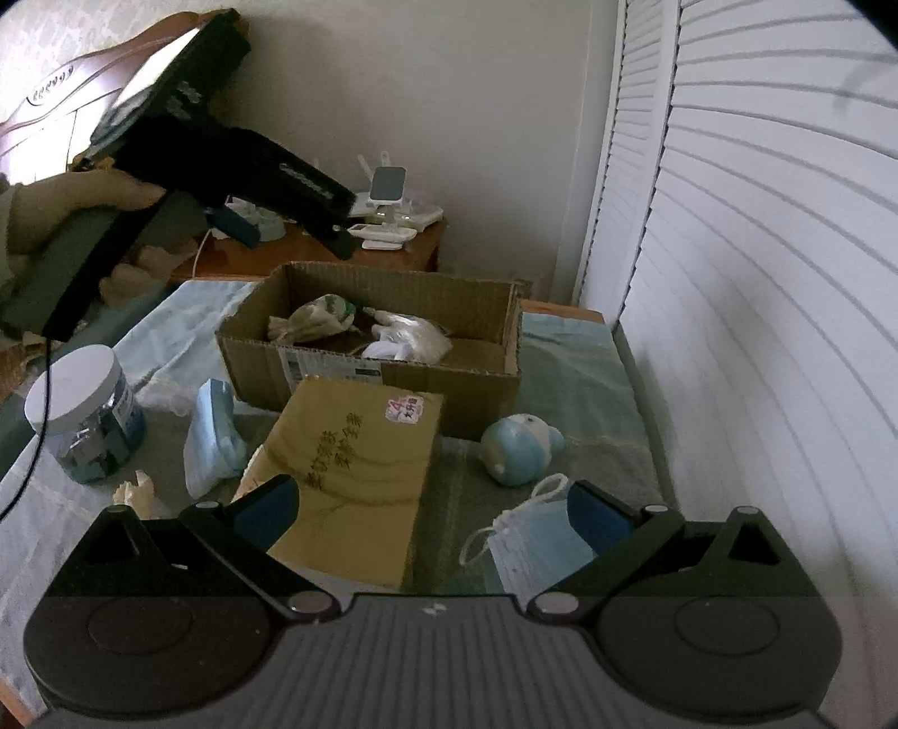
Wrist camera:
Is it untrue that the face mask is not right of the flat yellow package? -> yes
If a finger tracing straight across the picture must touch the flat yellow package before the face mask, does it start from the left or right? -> left
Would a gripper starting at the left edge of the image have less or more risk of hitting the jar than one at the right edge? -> more
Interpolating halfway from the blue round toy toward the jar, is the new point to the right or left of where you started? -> left
